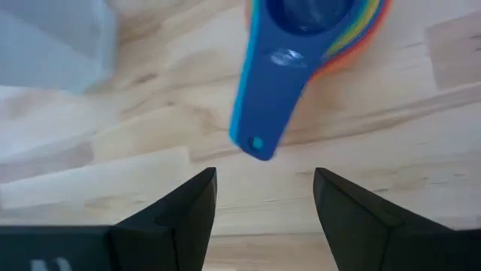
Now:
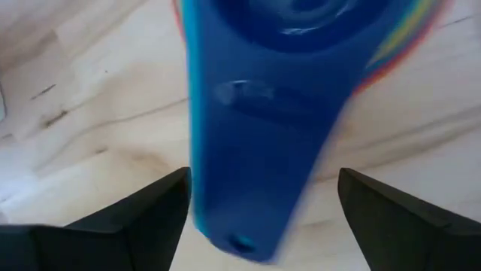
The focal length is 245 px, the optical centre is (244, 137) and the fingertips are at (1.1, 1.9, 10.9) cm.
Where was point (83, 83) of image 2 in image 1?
[171, 57]
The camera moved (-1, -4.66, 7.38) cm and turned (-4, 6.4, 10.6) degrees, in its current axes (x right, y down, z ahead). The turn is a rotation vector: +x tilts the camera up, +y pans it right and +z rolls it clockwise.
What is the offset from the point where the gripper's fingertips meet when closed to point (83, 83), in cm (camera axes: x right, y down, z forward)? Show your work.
Match in image 1: (171, 57)
Lens distortion: small
Without the rotation = (171, 57) rotated by (4, -6.4, -10.6) degrees = (122, 52)
Shift in x = 122 - 83 = 39 px
Pixels from centre = 122 - 244 = -122 px
Depth = (focal length * move right - pixels from centre * move ahead) / shift = (245 * (-1) - (-122) * 7.38) / 39 = (-245 - (-900.36)) / 39 = 655.36 / 39 = 16.8 cm
Right of the camera: about -11.2 cm
Down from the camera: about -3.8 cm
Offset = (right, down, depth) - fingertips = (-11.2, -3.8, 16.8) - (1.1, 1.9, 10.9) = (-12.3, -5.7, 5.9) cm
Is that point where the fingertips would close? no
